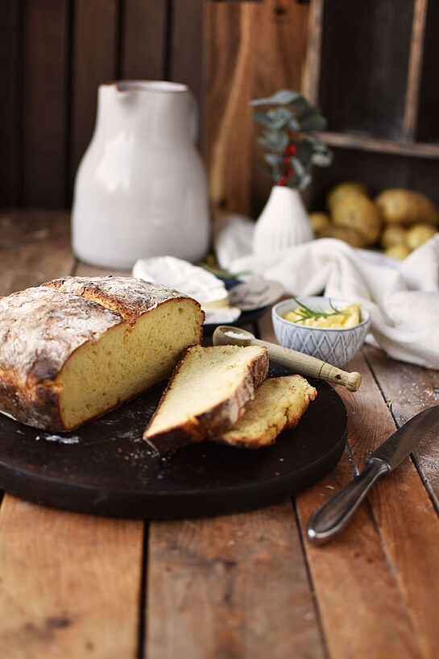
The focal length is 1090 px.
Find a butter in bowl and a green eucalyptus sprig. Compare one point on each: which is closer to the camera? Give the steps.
Butter in bowl: at (321, 327), depth ~ 104.2 cm
Green eucalyptus sprig: at (291, 138), depth ~ 135.8 cm
Comparison: 104.2 < 135.8
Answer: butter in bowl
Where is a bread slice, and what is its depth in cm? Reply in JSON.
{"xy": [206, 394], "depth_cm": 86.8}
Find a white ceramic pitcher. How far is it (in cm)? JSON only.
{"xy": [141, 179], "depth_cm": 128.8}
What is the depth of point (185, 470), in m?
0.831
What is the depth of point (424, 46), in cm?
133.0
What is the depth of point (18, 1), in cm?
155.8
